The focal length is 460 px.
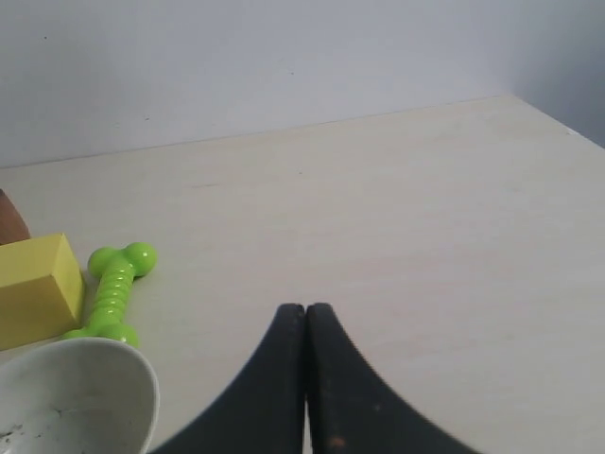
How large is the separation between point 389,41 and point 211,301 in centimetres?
43.8

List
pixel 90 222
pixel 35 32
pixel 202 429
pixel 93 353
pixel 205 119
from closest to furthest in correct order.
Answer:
pixel 202 429 < pixel 93 353 < pixel 90 222 < pixel 35 32 < pixel 205 119

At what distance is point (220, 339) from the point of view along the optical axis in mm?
354

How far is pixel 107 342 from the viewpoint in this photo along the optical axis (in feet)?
0.94

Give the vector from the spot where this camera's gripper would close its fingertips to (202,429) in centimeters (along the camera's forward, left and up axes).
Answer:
(-5.5, 1.5, 0.3)

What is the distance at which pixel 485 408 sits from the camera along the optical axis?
0.29m

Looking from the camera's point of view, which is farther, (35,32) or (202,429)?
(35,32)

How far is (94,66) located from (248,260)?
1.157 feet

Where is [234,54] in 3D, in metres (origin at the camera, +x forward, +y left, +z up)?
(0.613, 0.087, 0.202)

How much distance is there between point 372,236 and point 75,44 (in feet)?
1.43

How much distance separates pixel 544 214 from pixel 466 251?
3.91 inches

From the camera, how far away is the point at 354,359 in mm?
89

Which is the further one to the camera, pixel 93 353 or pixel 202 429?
pixel 93 353

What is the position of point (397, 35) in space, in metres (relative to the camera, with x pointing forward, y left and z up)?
(0.633, -0.130, 0.234)

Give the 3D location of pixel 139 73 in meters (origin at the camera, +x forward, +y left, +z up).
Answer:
(0.608, 0.209, 0.175)

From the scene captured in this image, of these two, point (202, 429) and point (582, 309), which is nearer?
point (202, 429)

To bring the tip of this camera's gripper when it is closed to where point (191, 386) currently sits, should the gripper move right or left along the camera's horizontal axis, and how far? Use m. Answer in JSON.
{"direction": "left", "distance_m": 0.076}

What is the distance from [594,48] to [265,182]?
53.4 cm

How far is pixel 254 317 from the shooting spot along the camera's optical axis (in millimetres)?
370

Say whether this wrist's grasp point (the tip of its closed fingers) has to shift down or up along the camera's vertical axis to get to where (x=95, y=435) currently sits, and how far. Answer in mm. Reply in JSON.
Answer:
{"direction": "down", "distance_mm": 103}

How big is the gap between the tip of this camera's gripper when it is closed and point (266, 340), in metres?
0.03

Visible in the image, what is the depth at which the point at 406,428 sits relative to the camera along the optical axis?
2.64 inches

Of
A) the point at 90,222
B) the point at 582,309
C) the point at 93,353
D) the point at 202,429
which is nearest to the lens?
the point at 202,429

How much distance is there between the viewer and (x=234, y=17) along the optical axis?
0.59 metres

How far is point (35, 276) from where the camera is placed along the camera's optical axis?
0.35 metres

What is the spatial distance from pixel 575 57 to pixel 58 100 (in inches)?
28.74

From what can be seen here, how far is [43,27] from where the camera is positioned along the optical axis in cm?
56.2
